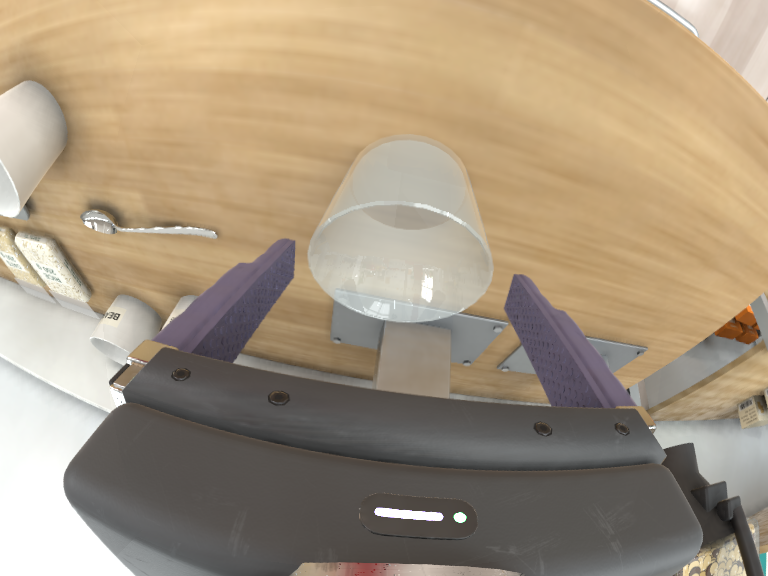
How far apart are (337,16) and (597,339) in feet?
1.46

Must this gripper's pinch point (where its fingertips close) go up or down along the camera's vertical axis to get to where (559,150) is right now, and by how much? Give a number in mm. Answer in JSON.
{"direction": "up", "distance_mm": 89}

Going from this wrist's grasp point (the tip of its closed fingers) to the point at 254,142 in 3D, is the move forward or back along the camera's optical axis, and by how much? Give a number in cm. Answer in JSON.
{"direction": "forward", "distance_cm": 3.5}

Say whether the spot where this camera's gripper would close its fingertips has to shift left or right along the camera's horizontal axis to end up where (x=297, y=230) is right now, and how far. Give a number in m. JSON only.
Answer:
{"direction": "left", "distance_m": 0.090}

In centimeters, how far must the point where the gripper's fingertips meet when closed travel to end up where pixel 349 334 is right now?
25.9

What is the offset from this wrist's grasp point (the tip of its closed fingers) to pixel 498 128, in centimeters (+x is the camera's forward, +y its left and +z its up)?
(0.6, -6.5, 9.8)

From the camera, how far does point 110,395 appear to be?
1.530 ft

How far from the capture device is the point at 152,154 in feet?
0.83

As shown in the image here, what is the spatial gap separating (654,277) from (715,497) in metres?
0.23

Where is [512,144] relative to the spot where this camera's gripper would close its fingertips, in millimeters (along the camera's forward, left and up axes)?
(14, -77, 91)

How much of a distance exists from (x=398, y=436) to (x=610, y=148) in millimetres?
247

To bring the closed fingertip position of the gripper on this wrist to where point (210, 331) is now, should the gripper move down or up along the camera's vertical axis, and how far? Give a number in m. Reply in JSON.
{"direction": "down", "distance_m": 0.022}

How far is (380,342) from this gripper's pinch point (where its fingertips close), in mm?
203

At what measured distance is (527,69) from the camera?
0.18m

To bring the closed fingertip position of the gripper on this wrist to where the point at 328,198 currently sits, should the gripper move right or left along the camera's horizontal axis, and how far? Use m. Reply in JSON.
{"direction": "left", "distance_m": 0.056}

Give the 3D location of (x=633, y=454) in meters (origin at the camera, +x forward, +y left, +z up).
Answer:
(0.063, -0.058, -0.039)

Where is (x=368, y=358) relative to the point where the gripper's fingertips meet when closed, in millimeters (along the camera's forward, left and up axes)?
(308, 34, -110)

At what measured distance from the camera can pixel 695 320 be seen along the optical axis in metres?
0.35

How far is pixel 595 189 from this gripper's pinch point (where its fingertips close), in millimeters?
169

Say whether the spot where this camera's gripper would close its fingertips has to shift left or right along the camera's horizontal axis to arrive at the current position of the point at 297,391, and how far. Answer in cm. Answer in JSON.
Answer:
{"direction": "left", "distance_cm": 3.0}
